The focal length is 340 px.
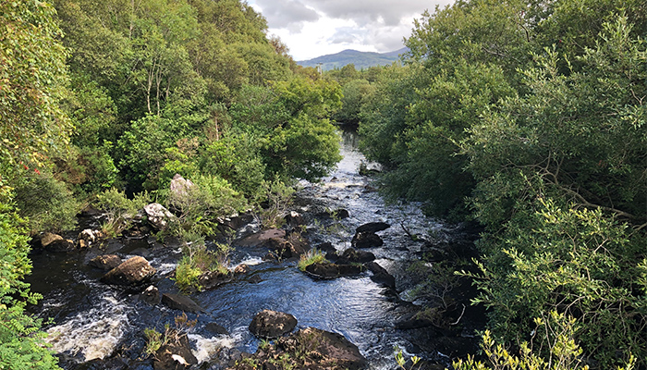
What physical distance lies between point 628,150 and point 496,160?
3037mm

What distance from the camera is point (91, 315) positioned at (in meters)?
11.8

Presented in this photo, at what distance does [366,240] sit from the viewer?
62.4 feet

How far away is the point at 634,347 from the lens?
6.58m

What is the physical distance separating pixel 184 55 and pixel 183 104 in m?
3.95

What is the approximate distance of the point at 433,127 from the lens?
15.5 m

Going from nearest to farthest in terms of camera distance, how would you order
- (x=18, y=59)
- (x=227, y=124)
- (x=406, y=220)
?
(x=18, y=59) < (x=406, y=220) < (x=227, y=124)

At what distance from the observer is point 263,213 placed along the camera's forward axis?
22.2 meters

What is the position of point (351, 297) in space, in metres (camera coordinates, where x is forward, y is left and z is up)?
(13.99, -1.18, -4.68)

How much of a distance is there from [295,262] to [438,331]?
7.80 meters

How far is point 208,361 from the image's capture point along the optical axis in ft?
32.8

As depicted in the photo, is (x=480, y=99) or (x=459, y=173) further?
(x=459, y=173)

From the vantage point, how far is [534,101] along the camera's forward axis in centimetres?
932

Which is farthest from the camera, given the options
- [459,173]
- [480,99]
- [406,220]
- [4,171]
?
[406,220]

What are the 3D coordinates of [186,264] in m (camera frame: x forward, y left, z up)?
(15.00, 6.14, -3.53)

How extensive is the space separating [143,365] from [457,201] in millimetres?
17282

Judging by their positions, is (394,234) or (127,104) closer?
(394,234)

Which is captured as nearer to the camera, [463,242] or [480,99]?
[480,99]

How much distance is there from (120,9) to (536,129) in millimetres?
35926

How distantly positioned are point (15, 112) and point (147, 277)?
8935 mm

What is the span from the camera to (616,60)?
861 centimetres

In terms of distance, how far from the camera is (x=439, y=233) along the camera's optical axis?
67.0 ft

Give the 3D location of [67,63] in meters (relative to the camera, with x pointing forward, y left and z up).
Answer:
(22.94, 17.47, 8.31)
